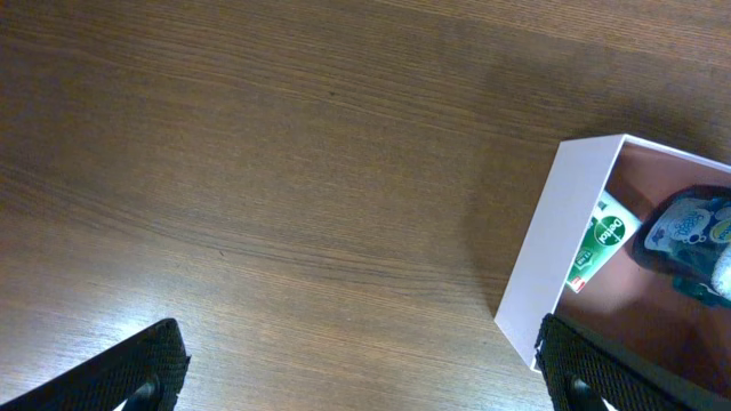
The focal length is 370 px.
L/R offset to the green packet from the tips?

22.4cm to the right

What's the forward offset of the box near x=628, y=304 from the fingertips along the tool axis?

21.8cm

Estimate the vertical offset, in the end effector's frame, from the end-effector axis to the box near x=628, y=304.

17.8cm down

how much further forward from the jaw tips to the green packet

22.2cm

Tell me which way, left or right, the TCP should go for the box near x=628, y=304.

right

